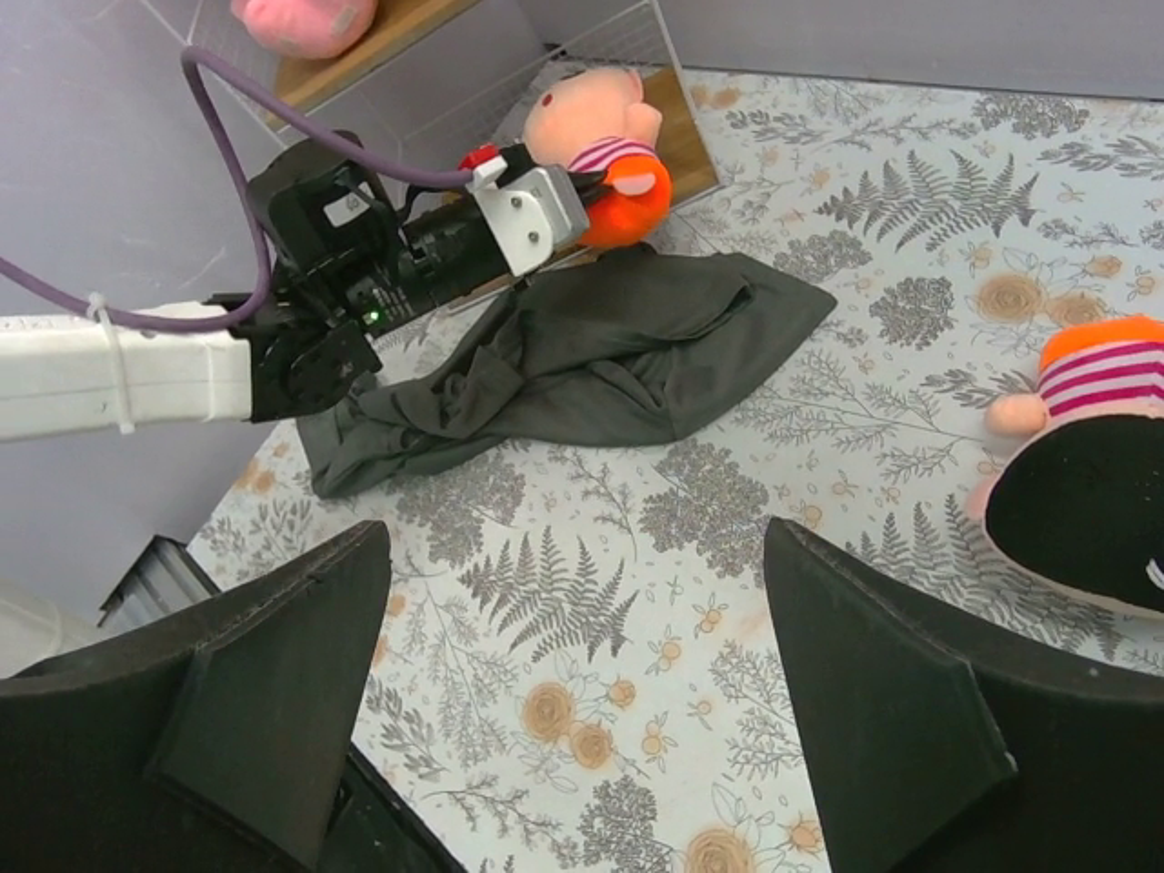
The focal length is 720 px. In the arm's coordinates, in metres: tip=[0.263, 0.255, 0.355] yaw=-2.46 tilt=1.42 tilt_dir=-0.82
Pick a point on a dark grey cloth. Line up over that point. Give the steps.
Dark grey cloth: pixel (632, 346)
Spot straight below the gripper: (835, 745)
Error right in the picture ≈ -0.102 m
Error up in the picture ≈ 0.303 m
Picture right, in the arm's axes = (cos(yaw), sin(yaw)) = (cos(-2.46), sin(-2.46)) = (-0.777, -0.630)
Picture up, in the arm's axes = (-sin(yaw), cos(yaw)) = (0.630, -0.777)
Move = error right * picture right + error up * picture up = -0.102 * (-0.777, -0.630) + 0.303 * (0.630, -0.777) = (0.270, -0.171) m
Target = tip + move = (0.263, 0.255) + (0.270, -0.171) = (0.533, 0.084) m
Distance to move = sqrt(0.270^2 + (-0.171)^2) = 0.320 m
Lined up to begin with (within 0.02 m)? 0.320 >= 0.02, so no
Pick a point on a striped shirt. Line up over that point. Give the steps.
Striped shirt: pixel (1113, 371)
Spot straight below the gripper: (835, 745)
Error right in the picture ≈ 0.180 m
Error up in the picture ≈ 0.159 m
Picture right, in the arm's axes = (cos(yaw), sin(yaw)) = (cos(-2.46), sin(-2.46)) = (-0.777, -0.630)
Picture up, in the arm's axes = (-sin(yaw), cos(yaw)) = (0.630, -0.777)
Move = error right * picture right + error up * picture up = 0.180 * (-0.777, -0.630) + 0.159 * (0.630, -0.777) = (-0.040, -0.237) m
Target = tip + move = (0.263, 0.255) + (-0.040, -0.237) = (0.223, 0.018) m
Distance to move = sqrt((-0.040)^2 + (-0.237)^2) = 0.240 m
Lined up to begin with (within 0.02 m)? 0.240 >= 0.02, so no
